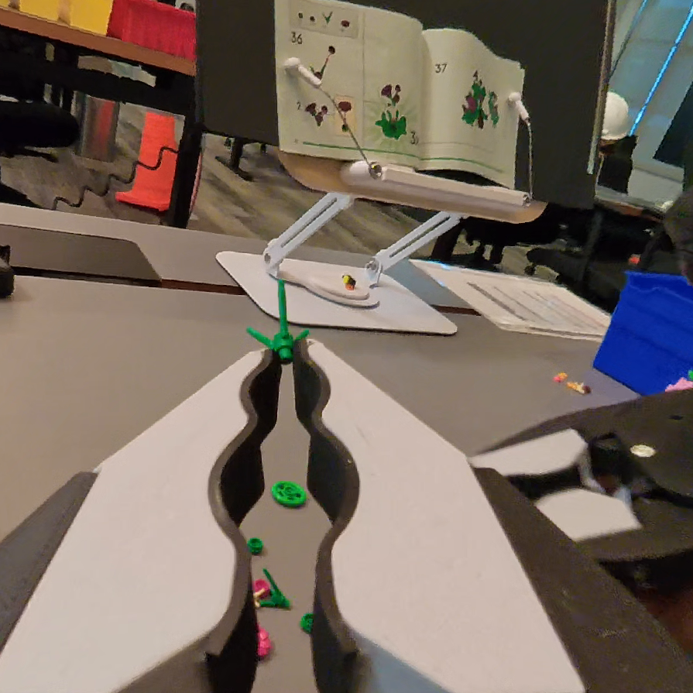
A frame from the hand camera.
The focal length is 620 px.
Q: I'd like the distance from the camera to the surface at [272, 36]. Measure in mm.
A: Depth: 433 millimetres.
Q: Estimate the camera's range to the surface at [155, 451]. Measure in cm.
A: It's about 9.6 centimetres away.
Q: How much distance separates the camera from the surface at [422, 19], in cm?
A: Around 51.7 centimetres.
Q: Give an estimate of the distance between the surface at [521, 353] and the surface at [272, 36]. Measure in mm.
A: The distance is about 390 millimetres.
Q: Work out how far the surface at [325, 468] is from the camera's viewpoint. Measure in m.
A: Looks like 0.103 metres.
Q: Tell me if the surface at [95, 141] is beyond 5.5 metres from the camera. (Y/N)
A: N
